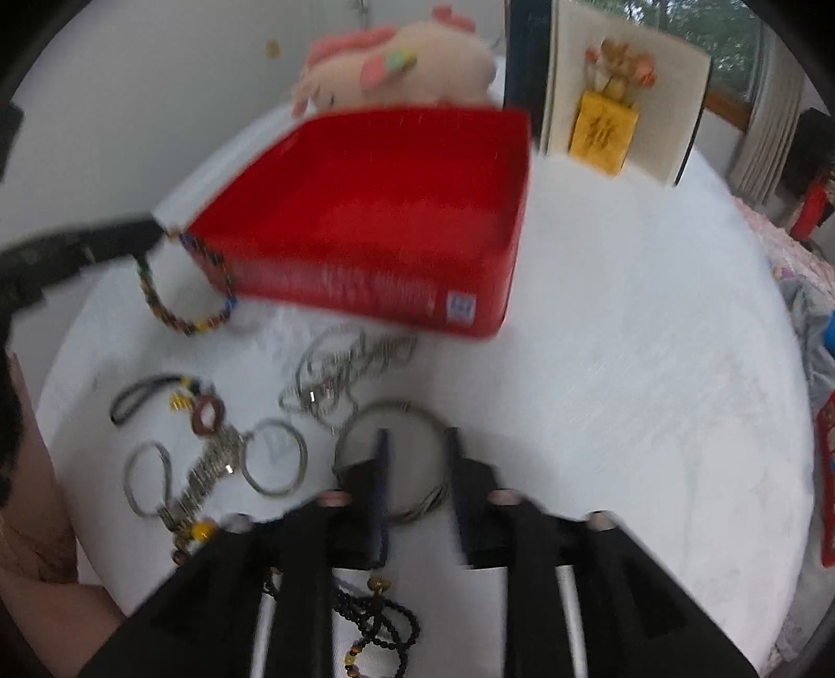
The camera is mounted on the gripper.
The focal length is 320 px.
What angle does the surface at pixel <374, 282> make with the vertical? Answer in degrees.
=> About 1°
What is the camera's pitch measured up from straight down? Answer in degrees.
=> About 32°
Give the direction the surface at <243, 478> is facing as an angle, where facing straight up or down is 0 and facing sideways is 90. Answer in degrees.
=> About 0°
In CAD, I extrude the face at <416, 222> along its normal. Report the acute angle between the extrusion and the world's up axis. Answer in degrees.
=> About 0°
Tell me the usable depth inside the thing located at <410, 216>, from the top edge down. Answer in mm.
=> About 65 millimeters
